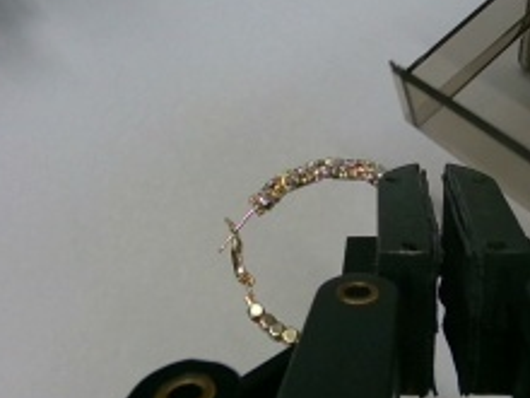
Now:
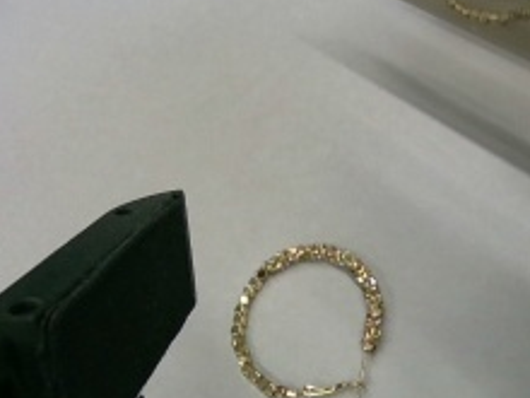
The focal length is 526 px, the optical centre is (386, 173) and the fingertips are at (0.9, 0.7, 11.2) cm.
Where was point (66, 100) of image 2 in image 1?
[121, 185]
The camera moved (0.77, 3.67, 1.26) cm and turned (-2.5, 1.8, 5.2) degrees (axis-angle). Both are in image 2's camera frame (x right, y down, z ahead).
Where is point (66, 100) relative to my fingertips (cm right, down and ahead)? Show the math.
In image 1: (121, 185)
Lens distortion: small
With the camera's turn undone = (121, 185) rotated by (2.5, -1.8, -5.2) degrees = (101, 187)
Disparity in y = 187 − 100 = 87 px
Pixels from centre = 187 − 173 = 14 px
Depth = (focal length × move down − pixels from centre × move ahead) / disparity = (526 × 3.67 − 14 × 1.26) / 87 = (1930.42 − 17.64) / 87 = 1912.78 / 87 = 22.0 cm
Right of the camera = (x − centre x) × depth / focal length = (66 − 386) × 22.0 / 526 = -13.4 cm
Down from the camera = (y − centre y) × depth / focal length = (100 − 173) × 22.0 / 526 = -3.1 cm
From the fingertips = (right, down, depth) − fingertips = (-13.4, -3.1, 22.0) − (0.9, 0.7, 11.2) = (-14.3, -3.8, 10.8) cm
Between the fingers? no
